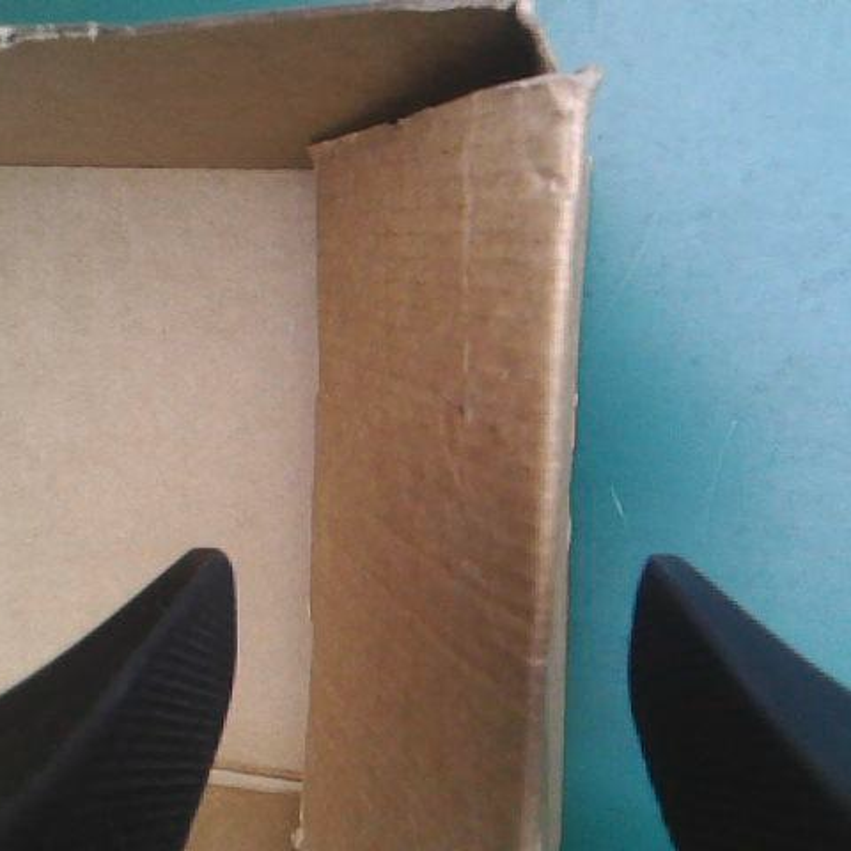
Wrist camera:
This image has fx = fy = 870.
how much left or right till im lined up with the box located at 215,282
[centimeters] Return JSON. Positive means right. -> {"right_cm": -5.8}
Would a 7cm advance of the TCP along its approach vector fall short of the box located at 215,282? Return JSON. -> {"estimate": true}
